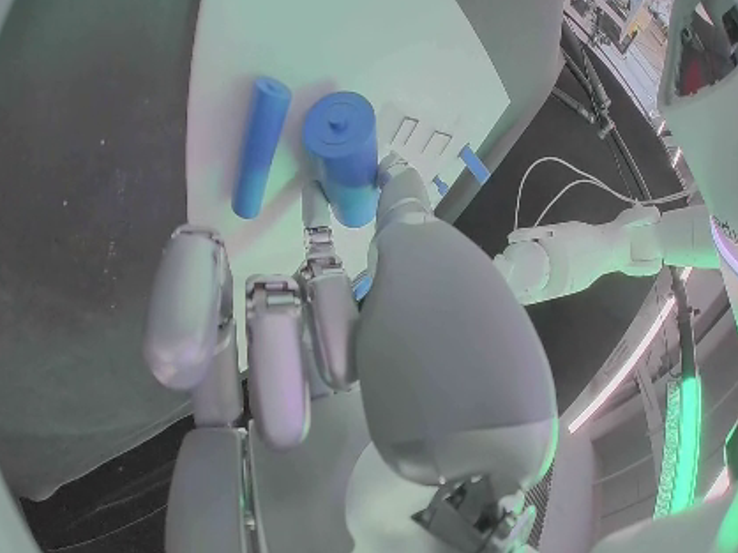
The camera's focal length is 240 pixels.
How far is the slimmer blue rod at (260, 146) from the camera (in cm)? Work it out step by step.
Actual size ~ 4.9 cm
Endpoints: (247, 217), (274, 80)
Apparent size = sqrt((274 - 247)**2 + (217 - 80)**2) = 140 px
Depth = focal length * actual size / apparent size = 240 * 4.9 / 140 = 8.4 cm
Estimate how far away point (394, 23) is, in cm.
9.8
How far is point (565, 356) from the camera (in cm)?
83.2
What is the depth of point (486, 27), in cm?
14.6
